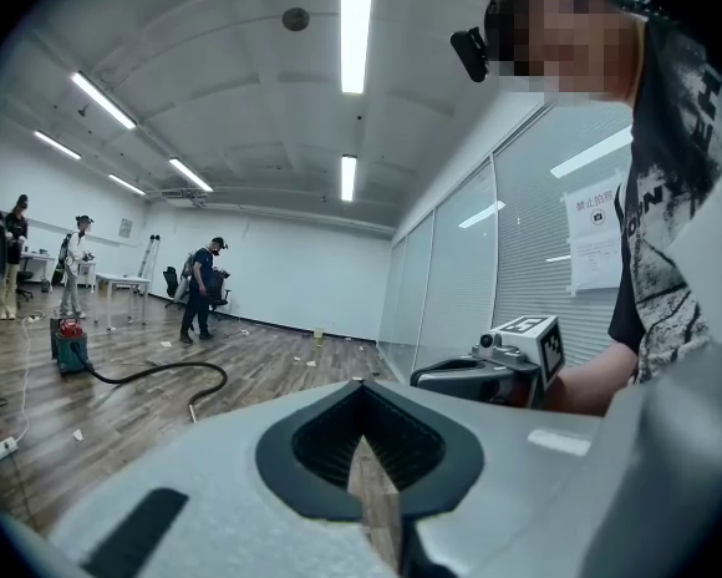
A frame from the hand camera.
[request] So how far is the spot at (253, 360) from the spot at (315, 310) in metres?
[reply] About 2.21 m
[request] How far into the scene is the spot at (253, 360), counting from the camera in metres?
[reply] About 2.26 m
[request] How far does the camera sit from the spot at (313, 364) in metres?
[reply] About 2.61 m
